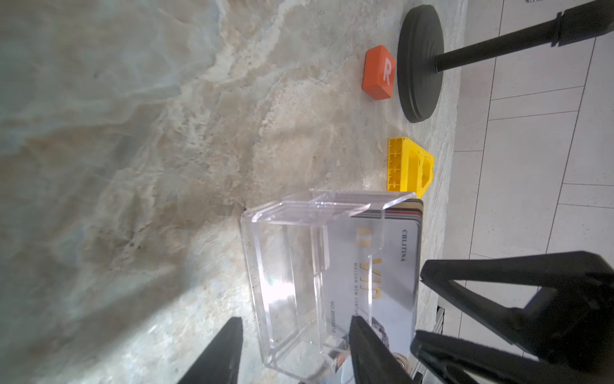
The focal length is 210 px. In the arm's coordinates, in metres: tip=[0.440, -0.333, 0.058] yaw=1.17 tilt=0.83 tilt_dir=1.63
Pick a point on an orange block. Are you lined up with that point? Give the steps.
Orange block: at (380, 63)
Going straight down, the gripper lands at: (242, 289)
Gap right in the picture: about 0.128 m
Gap up in the picture: about 0.149 m
Picture right, in the arm's axes = (cos(yaw), sin(yaw)) = (cos(1.17), sin(1.17)) = (0.390, 0.921)
Picture up, in the arm's axes = (-sin(yaw), cos(yaw)) = (-0.921, 0.390)
Move = gap right * picture right + gap up * picture up = 0.128 * (0.390, 0.921) + 0.149 * (-0.921, 0.390) = (-0.087, 0.176) m
New position = tip + move = (0.440, -0.333) + (-0.087, 0.176) = (0.353, -0.157) m
Distance to move = sqrt((-0.087)^2 + 0.176^2) = 0.196 m
Lined up (within 0.02 m)? 0.196 >= 0.02, so no
